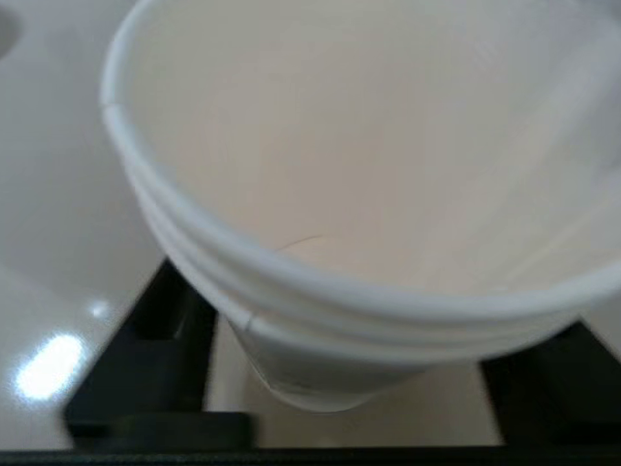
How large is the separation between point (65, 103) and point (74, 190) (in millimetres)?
65

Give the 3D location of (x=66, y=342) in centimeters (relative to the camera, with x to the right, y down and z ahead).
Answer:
(-8.8, 3.9, 14.8)

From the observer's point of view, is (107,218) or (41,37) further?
(41,37)

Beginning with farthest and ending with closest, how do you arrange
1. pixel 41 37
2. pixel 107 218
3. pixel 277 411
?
pixel 41 37 > pixel 107 218 > pixel 277 411

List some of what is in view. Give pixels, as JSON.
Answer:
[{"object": "cup", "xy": [379, 162]}]

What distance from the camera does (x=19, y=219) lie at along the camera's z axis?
0.177 metres

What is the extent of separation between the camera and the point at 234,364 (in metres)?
0.149

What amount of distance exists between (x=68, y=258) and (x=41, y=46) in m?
0.162

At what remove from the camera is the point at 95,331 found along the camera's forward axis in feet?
0.498

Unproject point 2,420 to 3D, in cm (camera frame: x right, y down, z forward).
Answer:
(-10.0, 6.1, 13.2)

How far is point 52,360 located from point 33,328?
1.6 cm

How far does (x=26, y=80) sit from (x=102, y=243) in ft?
0.423

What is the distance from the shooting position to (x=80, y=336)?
5.91 inches

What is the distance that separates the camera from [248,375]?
0.147 metres

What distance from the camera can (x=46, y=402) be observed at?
0.137 meters

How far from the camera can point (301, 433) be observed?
0.450 feet

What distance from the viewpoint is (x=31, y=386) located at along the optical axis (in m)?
0.139

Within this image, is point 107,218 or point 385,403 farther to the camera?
point 107,218
